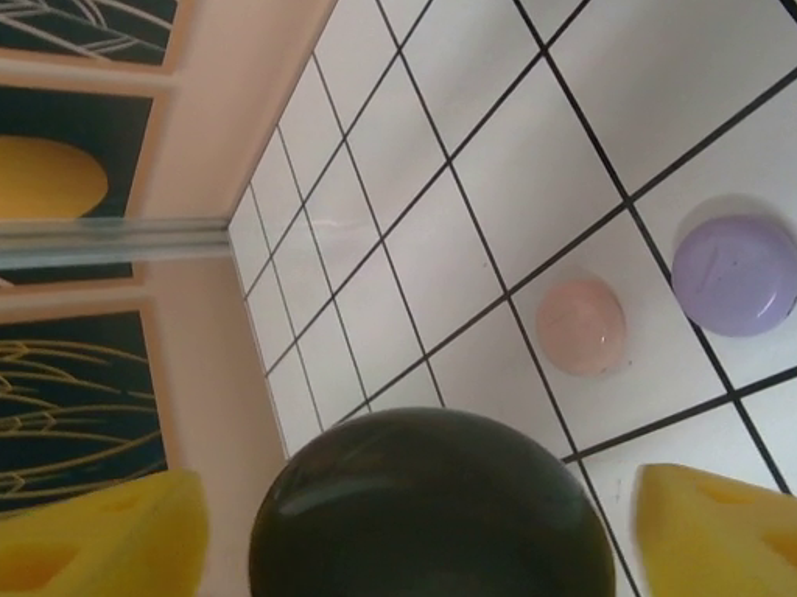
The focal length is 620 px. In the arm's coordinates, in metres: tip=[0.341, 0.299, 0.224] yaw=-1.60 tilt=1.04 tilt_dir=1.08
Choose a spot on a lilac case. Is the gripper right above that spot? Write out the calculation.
Lilac case: pixel (737, 277)
Going straight down, the gripper lands at: (419, 500)
Error right in the image ~ -0.056 m, after correcting for the viewing angle (in raw pixels, the point is right of the landing spot)
Error up in the image ~ 0.020 m
Image right, in the arm's axes = (cos(yaw), sin(yaw)) = (cos(-1.60), sin(-1.60)) = (-0.029, -1.000)
Image up, in the arm's axes = (-sin(yaw), cos(yaw)) = (1.000, -0.029)
Move = error right * image right + error up * image up = -0.056 * (-0.029, -1.000) + 0.020 * (1.000, -0.029) = (0.022, 0.055) m
Target = tip + move = (0.341, 0.299) + (0.022, 0.055) = (0.363, 0.354) m
Distance to move = sqrt(0.022**2 + 0.055**2) = 0.059 m
Lined up (within 0.02 m)? 0.059 >= 0.02, so no
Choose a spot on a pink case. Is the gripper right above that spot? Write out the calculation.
Pink case: pixel (581, 325)
Going straight down, the gripper lands at: (419, 500)
Error right in the image ~ -0.135 m, after correcting for the viewing angle (in raw pixels, the point is right of the landing spot)
Error up in the image ~ -0.008 m, after correcting for the viewing angle (in raw pixels, the point is above the landing spot)
Image right, in the arm's axes = (cos(yaw), sin(yaw)) = (cos(-1.60), sin(-1.60)) = (-0.029, -1.000)
Image up, in the arm's axes = (-sin(yaw), cos(yaw)) = (1.000, -0.029)
Move = error right * image right + error up * image up = -0.135 * (-0.029, -1.000) + (-0.008) * (1.000, -0.029) = (-0.004, 0.135) m
Target = tip + move = (0.341, 0.299) + (-0.004, 0.135) = (0.337, 0.434) m
Distance to move = sqrt((-0.004)**2 + 0.135**2) = 0.135 m
Lined up (within 0.02 m)? 0.135 >= 0.02, so no
